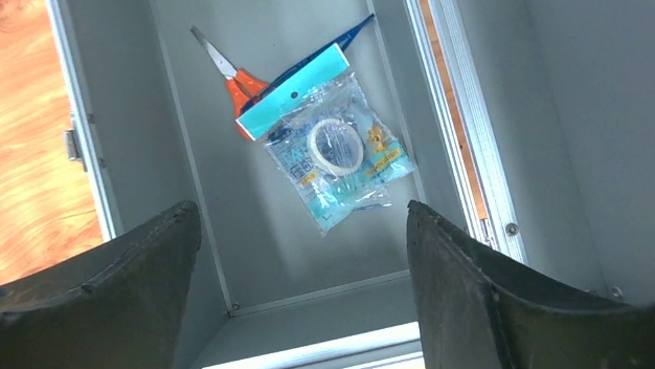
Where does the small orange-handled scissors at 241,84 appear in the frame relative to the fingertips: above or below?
above
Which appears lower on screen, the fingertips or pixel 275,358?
pixel 275,358
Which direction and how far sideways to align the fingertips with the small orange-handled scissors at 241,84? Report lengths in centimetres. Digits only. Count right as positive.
-4.6
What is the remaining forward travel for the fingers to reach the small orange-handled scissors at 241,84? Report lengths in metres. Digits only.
0.154
